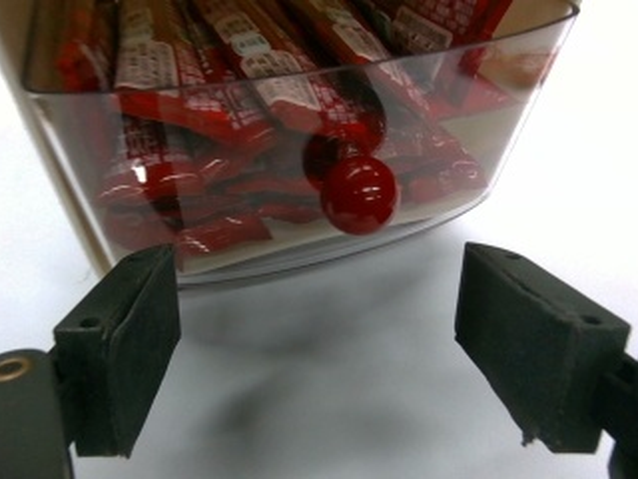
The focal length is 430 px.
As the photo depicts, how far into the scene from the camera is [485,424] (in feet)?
0.40

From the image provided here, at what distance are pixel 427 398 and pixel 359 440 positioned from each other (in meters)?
0.02

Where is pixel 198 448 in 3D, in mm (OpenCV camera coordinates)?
(-32, 55, 111)

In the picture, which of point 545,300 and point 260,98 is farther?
point 260,98

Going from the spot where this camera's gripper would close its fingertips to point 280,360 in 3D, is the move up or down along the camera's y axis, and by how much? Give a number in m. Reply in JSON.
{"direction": "down", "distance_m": 0.029}

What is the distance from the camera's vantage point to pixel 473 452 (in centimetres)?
11.6

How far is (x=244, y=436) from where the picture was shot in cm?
11.4

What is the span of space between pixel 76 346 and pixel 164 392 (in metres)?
0.07

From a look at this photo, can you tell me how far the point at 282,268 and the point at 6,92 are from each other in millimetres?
189

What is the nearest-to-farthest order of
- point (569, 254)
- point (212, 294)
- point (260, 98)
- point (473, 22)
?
1. point (260, 98)
2. point (473, 22)
3. point (212, 294)
4. point (569, 254)

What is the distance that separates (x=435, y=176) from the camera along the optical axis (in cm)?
12.8

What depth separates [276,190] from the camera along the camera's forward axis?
11.1cm

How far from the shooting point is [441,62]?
105mm

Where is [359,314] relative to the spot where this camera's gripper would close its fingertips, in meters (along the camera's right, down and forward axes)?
(0.012, 0.017, 0.028)

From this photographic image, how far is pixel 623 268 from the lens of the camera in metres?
0.16

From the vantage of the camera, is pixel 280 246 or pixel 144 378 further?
pixel 280 246

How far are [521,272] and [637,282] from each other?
0.10 m

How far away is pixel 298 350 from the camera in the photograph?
5.19 inches

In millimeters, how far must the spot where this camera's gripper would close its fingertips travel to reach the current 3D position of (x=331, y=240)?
20

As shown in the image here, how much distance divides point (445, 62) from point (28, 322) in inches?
5.62

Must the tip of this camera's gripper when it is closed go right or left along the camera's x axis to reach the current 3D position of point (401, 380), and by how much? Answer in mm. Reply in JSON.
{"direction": "right", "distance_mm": 23}

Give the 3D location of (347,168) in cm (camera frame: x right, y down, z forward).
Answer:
(0.6, -1.5, 9.1)

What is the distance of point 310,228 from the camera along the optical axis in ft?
0.41

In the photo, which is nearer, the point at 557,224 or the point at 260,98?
the point at 260,98

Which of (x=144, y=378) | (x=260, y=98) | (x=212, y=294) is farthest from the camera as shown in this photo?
(x=212, y=294)

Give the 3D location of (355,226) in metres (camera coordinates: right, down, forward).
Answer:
(0.008, -0.003, 0.093)
